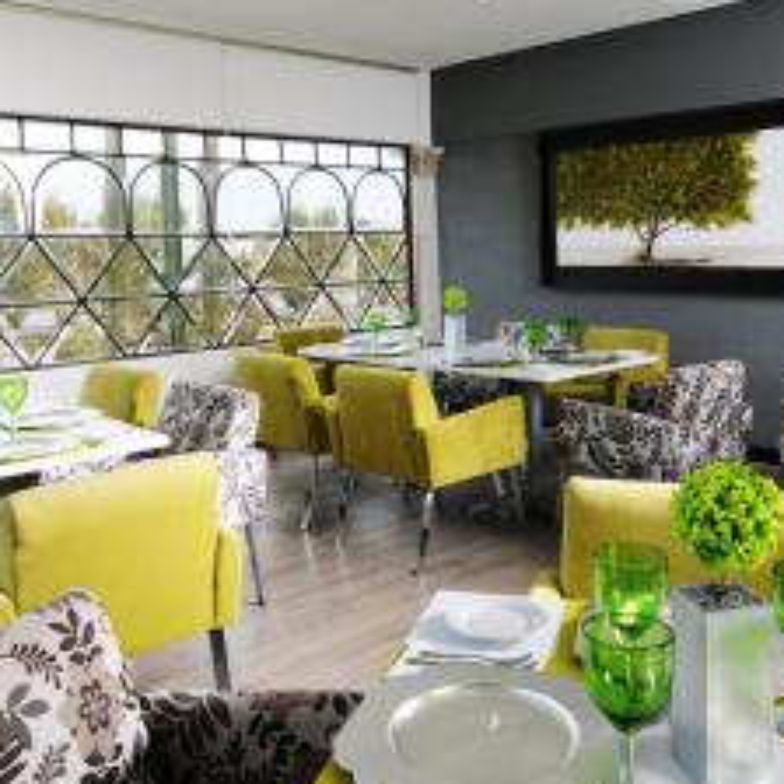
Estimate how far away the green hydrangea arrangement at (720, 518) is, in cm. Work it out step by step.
Edges: (727, 459), (727, 576)
Real span ~ 14.2 cm
Apparent span = 576 - 459 = 117 px
Focal length ~ 1040 px
Distance from the camera = focal length * real span / apparent span = 1040 * 14.2 / 117 = 126.2 cm
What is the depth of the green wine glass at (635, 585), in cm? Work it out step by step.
Edges: (631, 541), (631, 629)
Real span ~ 11.7 cm
Apparent span = 629 - 541 = 88 px
Distance from the camera = focal length * real span / apparent span = 1040 * 11.7 / 88 = 138.3 cm
